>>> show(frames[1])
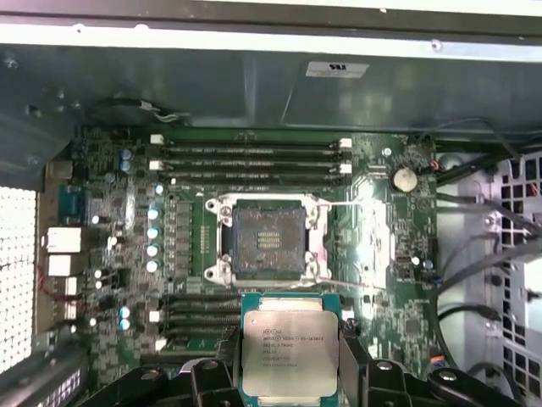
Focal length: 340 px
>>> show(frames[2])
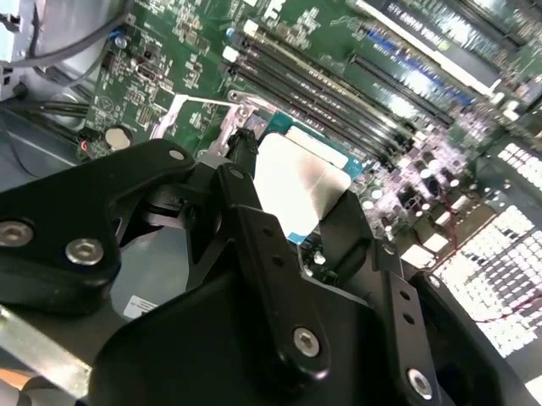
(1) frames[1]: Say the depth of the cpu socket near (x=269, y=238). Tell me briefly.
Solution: Relative to the camera, the cpu socket near (x=269, y=238) sits at a depth of 10.8 inches.
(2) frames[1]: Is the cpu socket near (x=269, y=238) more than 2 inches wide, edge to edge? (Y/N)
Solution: Y
